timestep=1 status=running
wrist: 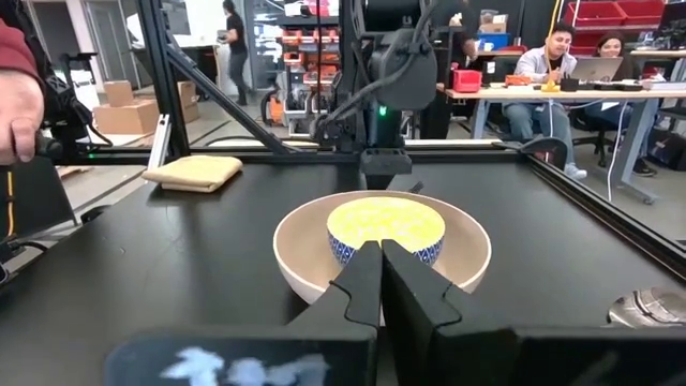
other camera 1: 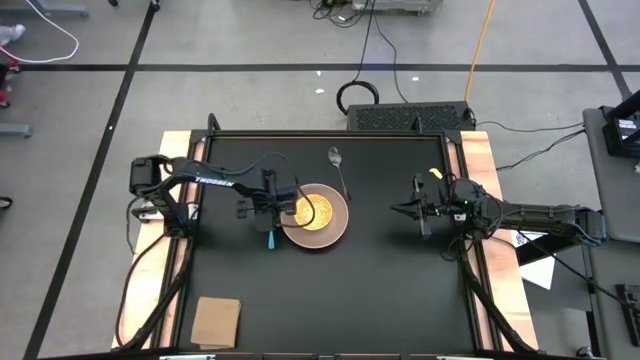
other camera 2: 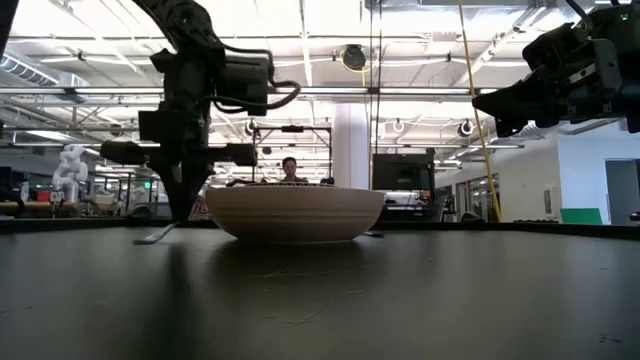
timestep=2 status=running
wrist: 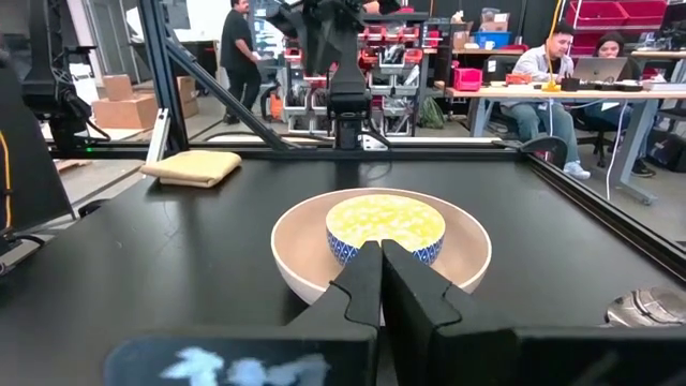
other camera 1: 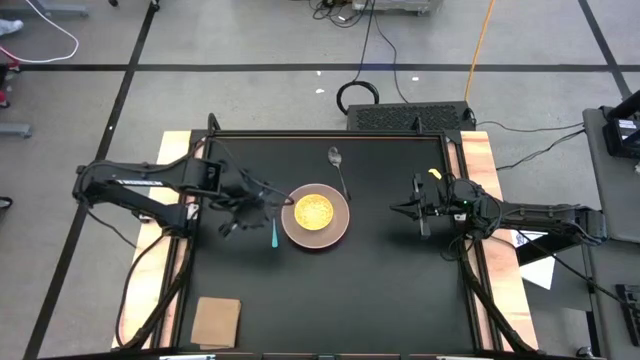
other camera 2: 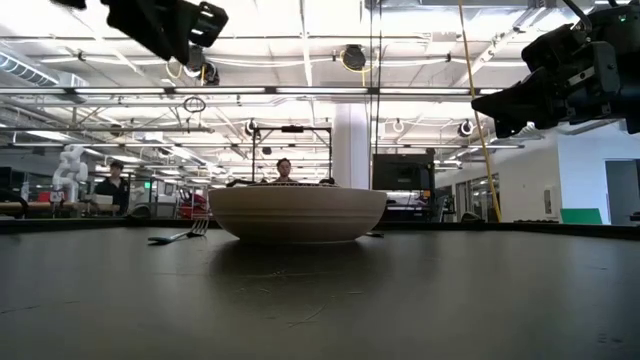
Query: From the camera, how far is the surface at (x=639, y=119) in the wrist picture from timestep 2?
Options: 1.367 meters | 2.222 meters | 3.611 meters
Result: 2.222 meters
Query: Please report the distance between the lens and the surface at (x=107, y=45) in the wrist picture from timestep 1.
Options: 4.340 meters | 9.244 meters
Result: 4.340 meters
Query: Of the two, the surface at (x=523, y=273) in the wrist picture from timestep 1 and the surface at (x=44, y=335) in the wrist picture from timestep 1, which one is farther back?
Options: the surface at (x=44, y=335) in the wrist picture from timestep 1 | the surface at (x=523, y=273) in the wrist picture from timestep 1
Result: the surface at (x=523, y=273) in the wrist picture from timestep 1
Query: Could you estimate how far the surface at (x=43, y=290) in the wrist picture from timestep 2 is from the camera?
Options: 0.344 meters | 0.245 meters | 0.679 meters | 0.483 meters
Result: 0.344 meters
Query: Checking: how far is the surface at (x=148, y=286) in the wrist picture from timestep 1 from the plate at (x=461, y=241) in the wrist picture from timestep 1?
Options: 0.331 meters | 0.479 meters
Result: 0.331 meters
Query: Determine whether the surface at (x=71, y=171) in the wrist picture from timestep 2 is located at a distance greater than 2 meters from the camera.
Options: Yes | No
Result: Yes
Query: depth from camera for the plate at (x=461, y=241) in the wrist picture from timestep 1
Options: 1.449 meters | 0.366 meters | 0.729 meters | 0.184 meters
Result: 0.366 meters
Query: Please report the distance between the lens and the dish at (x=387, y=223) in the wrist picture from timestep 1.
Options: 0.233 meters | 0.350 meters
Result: 0.350 meters
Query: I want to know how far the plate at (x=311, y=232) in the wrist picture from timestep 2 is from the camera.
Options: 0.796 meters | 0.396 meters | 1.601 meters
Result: 0.396 meters
